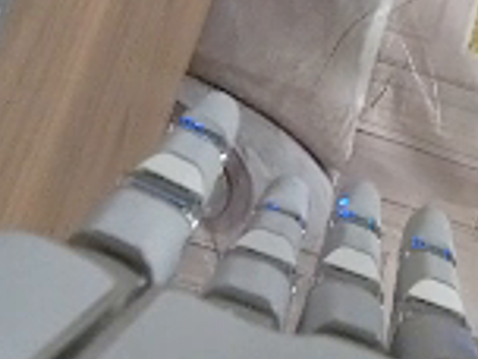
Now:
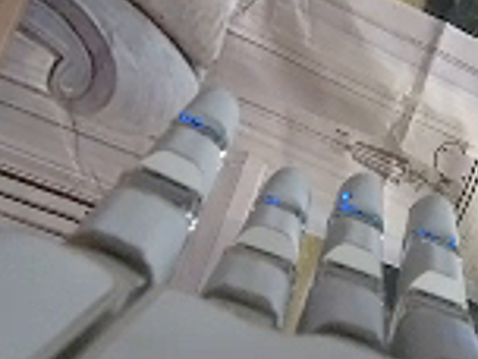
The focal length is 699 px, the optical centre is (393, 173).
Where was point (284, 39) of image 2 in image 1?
[415, 130]
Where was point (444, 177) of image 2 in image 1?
out of view
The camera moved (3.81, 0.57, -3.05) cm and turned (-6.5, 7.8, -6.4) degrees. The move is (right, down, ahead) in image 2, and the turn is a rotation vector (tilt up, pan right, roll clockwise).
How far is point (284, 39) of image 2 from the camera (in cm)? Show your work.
Match in image 1: (415, 130)
Lens distortion: small, but non-square pixels can throw off triangulation
Estimated depth ≈ 55.3 cm
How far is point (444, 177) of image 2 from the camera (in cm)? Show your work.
Match in image 1: out of view, so can't triangulate
Estimated depth ≈ 58.1 cm
